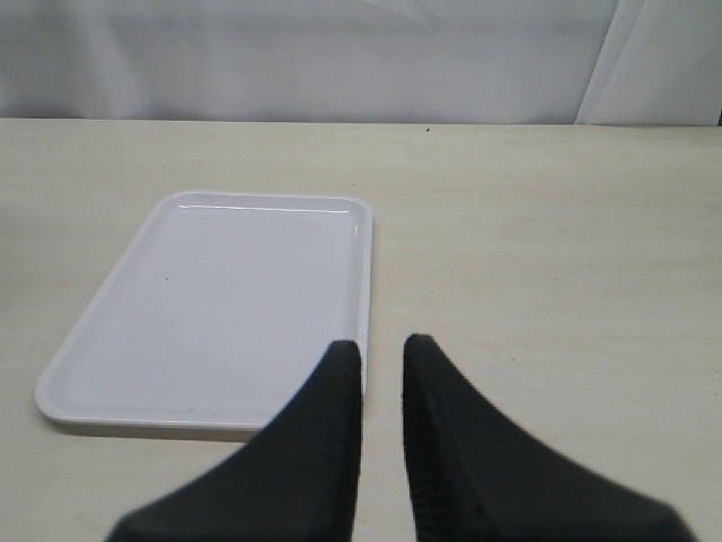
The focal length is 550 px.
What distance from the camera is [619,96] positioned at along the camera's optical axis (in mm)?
683

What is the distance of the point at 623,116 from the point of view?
698 mm

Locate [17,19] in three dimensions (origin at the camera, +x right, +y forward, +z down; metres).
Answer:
(-0.403, 0.661, -0.270)

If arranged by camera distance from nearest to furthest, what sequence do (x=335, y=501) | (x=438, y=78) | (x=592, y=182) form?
(x=335, y=501), (x=592, y=182), (x=438, y=78)

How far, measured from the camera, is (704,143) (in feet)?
2.205

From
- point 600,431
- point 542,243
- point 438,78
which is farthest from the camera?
point 438,78

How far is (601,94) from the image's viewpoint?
683 millimetres

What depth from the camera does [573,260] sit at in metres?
0.469

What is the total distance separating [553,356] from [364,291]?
140 mm

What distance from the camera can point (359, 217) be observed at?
515mm

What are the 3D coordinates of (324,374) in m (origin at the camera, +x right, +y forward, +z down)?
(-0.006, 0.097, 0.022)

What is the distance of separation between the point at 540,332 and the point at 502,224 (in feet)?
0.473

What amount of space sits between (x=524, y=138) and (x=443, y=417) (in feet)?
2.117

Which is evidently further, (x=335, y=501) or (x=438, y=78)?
(x=438, y=78)

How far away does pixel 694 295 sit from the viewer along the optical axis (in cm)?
43.5

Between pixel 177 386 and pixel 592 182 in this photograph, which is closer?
pixel 177 386

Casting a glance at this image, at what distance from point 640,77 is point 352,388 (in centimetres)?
70.1

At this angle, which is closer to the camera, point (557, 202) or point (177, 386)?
point (177, 386)

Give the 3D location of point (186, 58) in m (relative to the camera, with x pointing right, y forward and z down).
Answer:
(-0.210, 0.681, -0.232)

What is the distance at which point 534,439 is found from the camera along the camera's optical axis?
0.074m

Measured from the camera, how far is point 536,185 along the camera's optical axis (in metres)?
0.577

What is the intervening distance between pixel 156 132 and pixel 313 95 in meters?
0.196

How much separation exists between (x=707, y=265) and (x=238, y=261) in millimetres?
390
